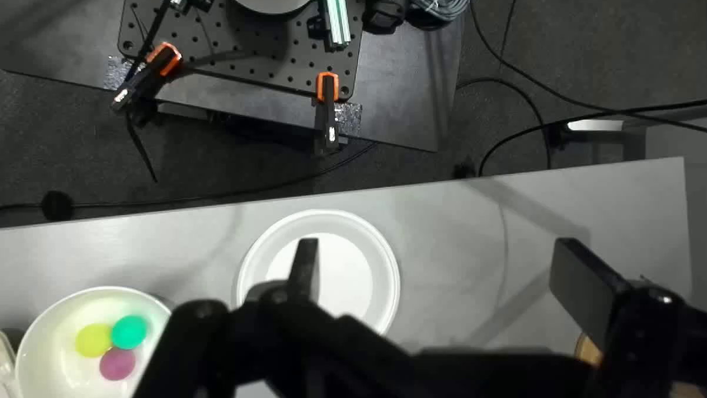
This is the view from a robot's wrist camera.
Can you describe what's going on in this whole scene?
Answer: Seen from above, a pale table holds a white plate and a white bowl with yellow, green and pink round pieces in it, while dark gripper parts reach across the bottom of the view. Beyond the table is a dark floor with black cables, and another grey table has a perforated metal plate held by black and orange clamps.
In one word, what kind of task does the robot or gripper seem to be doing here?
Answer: Sorting
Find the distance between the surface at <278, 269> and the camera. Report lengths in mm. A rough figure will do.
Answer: The camera is separated from the surface at <278, 269> by 592 millimetres.
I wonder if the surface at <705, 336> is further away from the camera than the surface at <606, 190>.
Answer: Nope.
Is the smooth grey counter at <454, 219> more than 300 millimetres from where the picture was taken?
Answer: Yep.
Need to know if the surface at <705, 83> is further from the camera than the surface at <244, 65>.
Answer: Yep.
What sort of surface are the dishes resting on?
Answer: A smooth, pale grey tabletop
